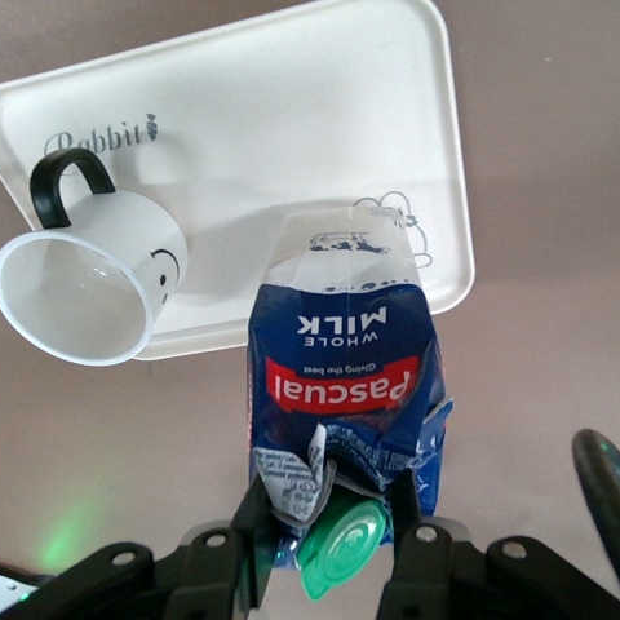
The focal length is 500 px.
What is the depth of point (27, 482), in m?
0.543
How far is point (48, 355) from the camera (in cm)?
44.2
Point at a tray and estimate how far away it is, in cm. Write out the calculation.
Location: (247, 123)
Edge pixels: (201, 31), (249, 313)
Size in the image = √((249 - 201)² + (313 - 31)²) = 286 px
True size ≈ 20.0 cm
Distance from the camera = focal length · true size / size in the image = 500 · 20.0 / 286 = 35.0 cm
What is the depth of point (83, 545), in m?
0.610
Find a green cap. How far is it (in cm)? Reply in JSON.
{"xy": [341, 543], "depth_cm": 13.9}
